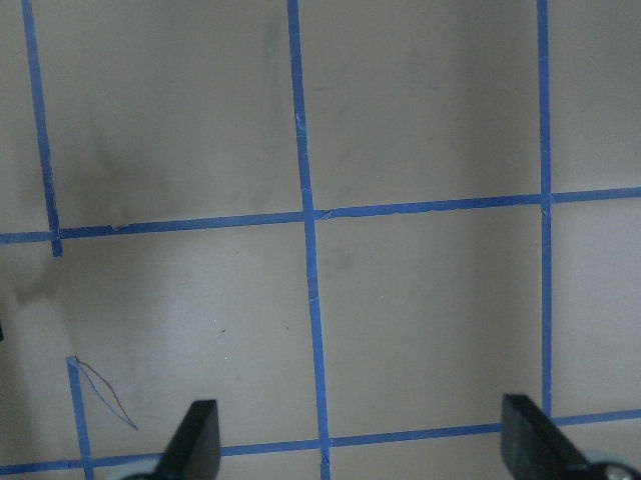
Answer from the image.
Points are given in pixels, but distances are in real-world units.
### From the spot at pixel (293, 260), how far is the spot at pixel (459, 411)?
Close to 23.8 cm.

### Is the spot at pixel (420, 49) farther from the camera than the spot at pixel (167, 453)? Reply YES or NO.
YES

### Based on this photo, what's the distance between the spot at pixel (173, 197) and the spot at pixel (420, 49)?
About 27.5 cm, straight-line.

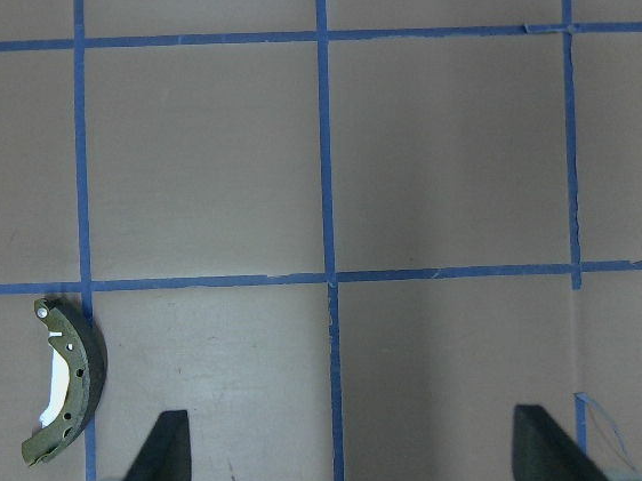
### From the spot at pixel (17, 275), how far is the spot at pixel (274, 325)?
Close to 25.5 cm.

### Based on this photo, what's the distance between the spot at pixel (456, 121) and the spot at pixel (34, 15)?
About 42.8 cm, straight-line.

